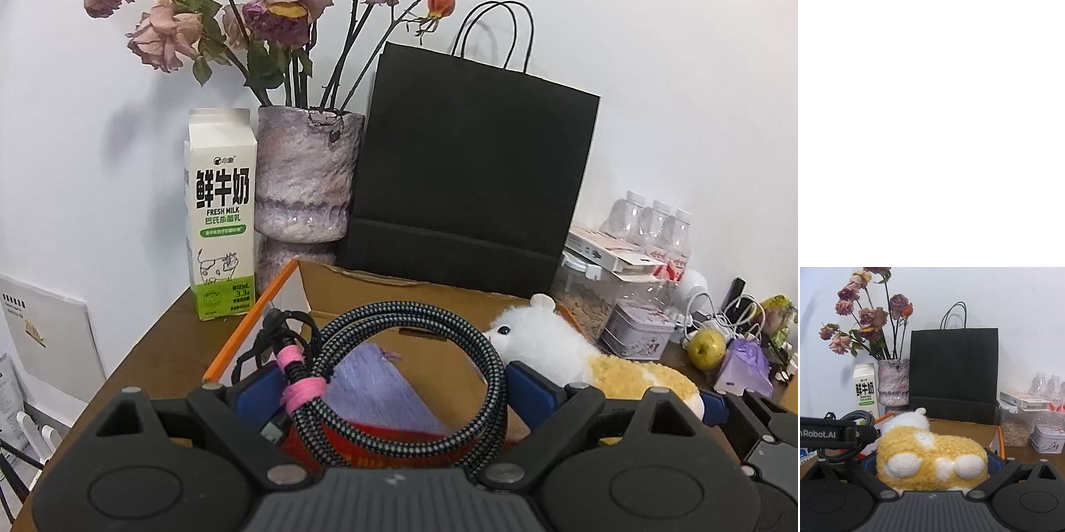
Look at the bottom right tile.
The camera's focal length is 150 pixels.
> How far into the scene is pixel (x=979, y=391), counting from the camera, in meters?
About 0.385 meters.
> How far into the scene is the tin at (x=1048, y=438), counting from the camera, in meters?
About 0.322 meters.
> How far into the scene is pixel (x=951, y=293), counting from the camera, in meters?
About 0.447 meters.
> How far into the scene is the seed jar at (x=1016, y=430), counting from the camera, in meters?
About 0.372 meters.
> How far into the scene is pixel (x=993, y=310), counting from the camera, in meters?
About 0.421 meters.
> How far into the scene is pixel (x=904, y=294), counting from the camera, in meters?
About 0.496 meters.
